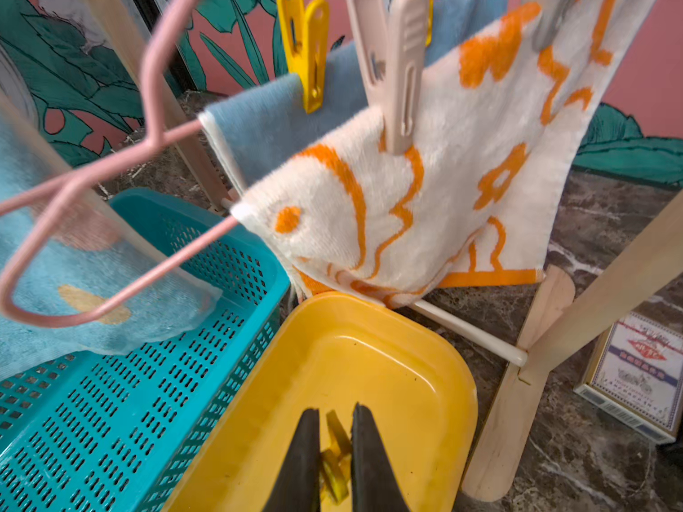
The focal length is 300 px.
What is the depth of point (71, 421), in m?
0.315
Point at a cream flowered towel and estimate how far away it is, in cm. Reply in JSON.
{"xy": [381, 226], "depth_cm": 16.9}
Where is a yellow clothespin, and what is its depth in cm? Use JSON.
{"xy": [303, 20], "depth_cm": 13.0}
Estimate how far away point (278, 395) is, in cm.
28.5
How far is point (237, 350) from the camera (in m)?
0.217
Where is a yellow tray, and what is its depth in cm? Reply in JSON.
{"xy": [345, 353], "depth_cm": 30.6}
